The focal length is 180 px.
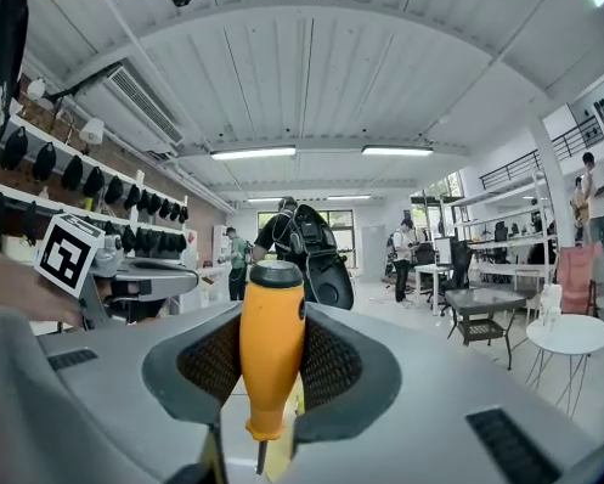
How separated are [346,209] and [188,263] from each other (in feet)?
15.293

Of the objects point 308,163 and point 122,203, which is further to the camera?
point 308,163

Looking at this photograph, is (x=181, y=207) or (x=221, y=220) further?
(x=221, y=220)

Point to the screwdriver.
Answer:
(272,345)

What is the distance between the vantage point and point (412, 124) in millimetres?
2291

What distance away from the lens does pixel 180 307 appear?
94.95 inches

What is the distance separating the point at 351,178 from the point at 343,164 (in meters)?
0.881

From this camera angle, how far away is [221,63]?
3.802 feet

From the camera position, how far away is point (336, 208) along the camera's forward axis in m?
5.712

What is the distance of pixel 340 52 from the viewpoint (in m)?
1.192

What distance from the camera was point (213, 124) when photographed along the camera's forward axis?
81.19 inches

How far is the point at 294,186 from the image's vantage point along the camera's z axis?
4582 mm

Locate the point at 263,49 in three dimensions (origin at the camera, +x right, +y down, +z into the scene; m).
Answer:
(-0.288, -1.705, 1.089)

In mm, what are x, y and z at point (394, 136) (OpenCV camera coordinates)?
(1593, -1678, 2654)

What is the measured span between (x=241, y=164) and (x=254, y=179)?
868mm

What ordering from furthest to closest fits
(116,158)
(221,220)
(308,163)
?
1. (221,220)
2. (308,163)
3. (116,158)

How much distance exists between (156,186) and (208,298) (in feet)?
8.413

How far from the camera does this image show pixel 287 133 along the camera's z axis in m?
2.483
